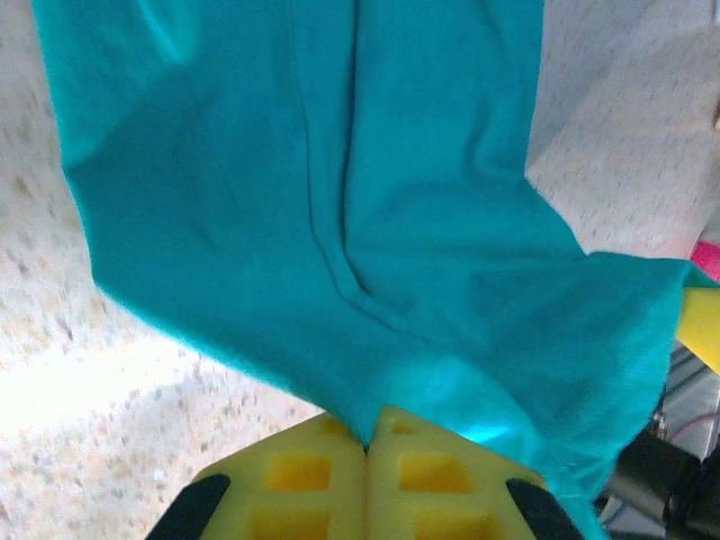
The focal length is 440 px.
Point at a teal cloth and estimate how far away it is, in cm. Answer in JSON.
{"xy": [304, 194], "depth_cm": 17.8}
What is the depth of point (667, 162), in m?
0.345
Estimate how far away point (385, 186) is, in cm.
19.3
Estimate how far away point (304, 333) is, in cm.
16.7
